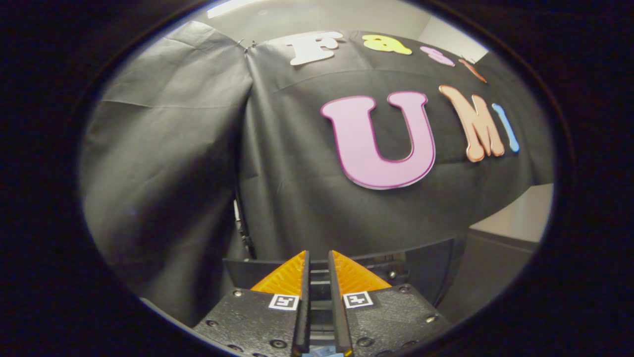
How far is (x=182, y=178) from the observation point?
22.7 centimetres

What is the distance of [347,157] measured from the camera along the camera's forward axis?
39.8 centimetres

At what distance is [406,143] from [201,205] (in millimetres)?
509

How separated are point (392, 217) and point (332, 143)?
0.267 meters

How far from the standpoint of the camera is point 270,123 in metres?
0.415

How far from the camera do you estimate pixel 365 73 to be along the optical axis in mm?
366

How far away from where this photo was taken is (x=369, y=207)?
1.286ft

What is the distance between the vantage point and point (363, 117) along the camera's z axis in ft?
1.229

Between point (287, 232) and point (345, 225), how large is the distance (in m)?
0.152

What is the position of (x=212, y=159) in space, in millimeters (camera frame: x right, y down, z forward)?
(-245, -65, 306)

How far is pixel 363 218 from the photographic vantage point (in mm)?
393

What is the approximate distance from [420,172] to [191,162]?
0.528 meters

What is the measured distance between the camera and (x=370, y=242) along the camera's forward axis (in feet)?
1.272

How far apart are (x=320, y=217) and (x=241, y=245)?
230 mm

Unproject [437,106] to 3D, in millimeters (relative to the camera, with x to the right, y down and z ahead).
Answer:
(340, -260, 324)

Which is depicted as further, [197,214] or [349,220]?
[349,220]

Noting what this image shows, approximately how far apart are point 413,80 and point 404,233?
525 mm

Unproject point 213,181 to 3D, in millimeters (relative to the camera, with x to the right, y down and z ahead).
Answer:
(-244, -10, 311)

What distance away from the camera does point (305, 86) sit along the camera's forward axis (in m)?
0.410

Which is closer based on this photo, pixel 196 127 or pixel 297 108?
pixel 196 127

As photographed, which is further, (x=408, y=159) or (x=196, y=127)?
(x=408, y=159)
